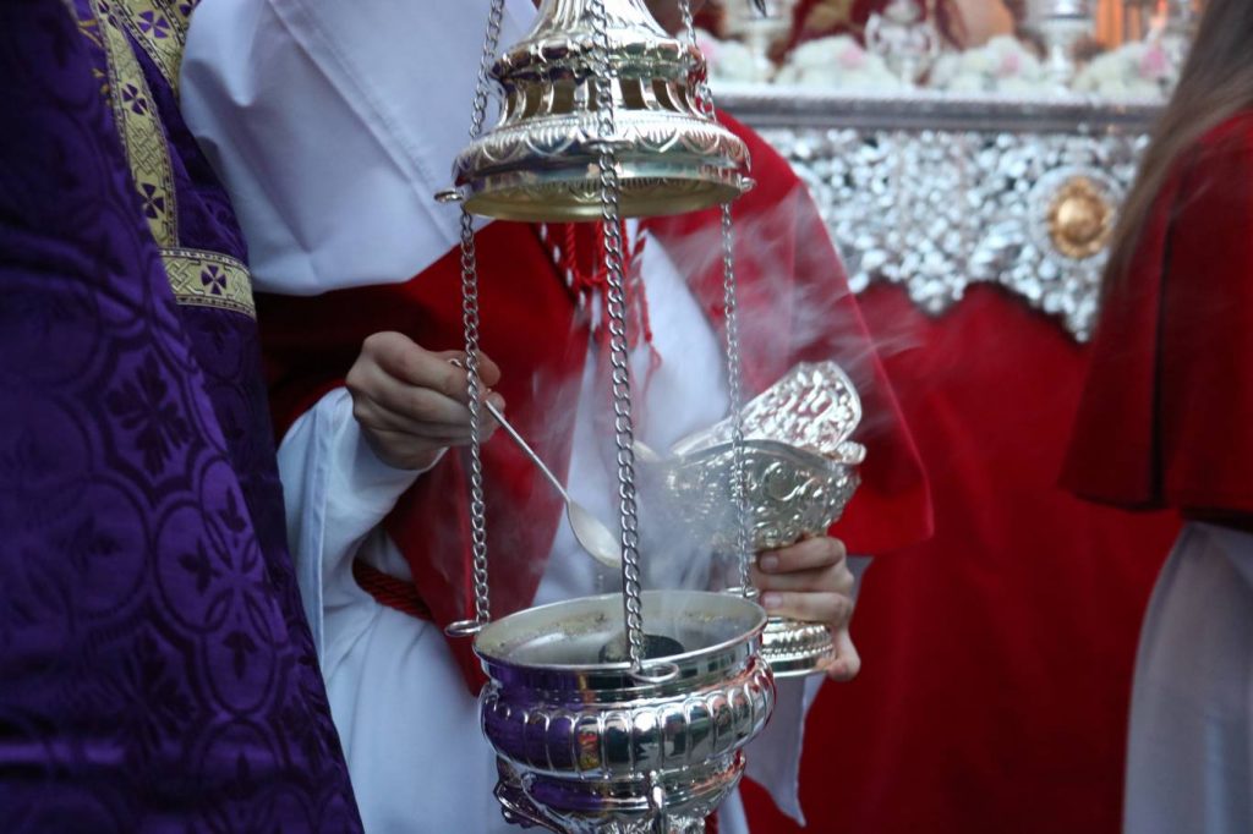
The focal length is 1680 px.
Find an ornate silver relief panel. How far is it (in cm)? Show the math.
Pixel: (962, 191)
Endpoints: (722, 100), (1112, 217)
Size in the image = √((1112 − 722)² + (217 − 100)²) = 407 px
Actual size ≈ 47.5 cm
Depth = focal length × actual size / size in the image = 1680 × 47.5 / 407 = 196.1 cm
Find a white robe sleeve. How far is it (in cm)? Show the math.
Pixel: (333, 506)
Endpoints: (323, 662), (335, 388)
Size in the image = √((335 − 323)² + (662 − 388)²) = 274 px
Actual size ≈ 18.7 cm
Depth = focal length × actual size / size in the image = 1680 × 18.7 / 274 = 114.7 cm
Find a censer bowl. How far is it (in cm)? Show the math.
Pixel: (623, 714)
Endpoints: (490, 741), (771, 676)
Size in the image = √((771 − 490)² + (741 − 676)²) = 288 px
Actual size ≈ 14.1 cm
Depth = focal length × actual size / size in the image = 1680 × 14.1 / 288 = 82.2 cm
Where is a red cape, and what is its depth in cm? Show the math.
Pixel: (559, 352)
Endpoints: (278, 422), (870, 343)
Size in the image = √((870 − 278)² + (422 − 343)²) = 597 px
Actual size ≈ 42.4 cm
Depth = focal length × actual size / size in the image = 1680 × 42.4 / 597 = 119.3 cm
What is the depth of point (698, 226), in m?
1.336
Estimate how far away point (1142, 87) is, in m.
2.043
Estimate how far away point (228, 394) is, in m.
1.008
